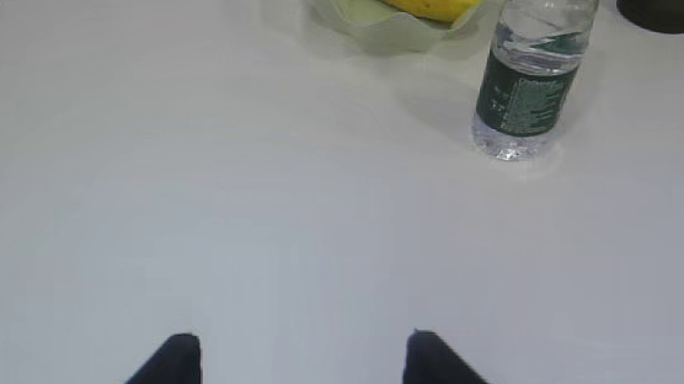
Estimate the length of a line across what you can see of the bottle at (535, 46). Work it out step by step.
True size ≈ 5.6 cm
Opposite edges: (495, 35), (580, 60)
Size in the image = sqrt((580 - 495)^2 + (60 - 35)^2) = 89 px
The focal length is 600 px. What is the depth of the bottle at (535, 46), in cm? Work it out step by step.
Depth = focal length * true size / size in the image = 600 * 5.6 / 89 = 37.8 cm
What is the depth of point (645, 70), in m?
0.52
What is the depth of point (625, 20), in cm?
56.5
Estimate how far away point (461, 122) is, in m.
0.49
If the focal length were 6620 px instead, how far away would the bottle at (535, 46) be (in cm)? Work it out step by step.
Depth = focal length * true size / size in the image = 6620 * 5.6 / 89 = 416.5 cm
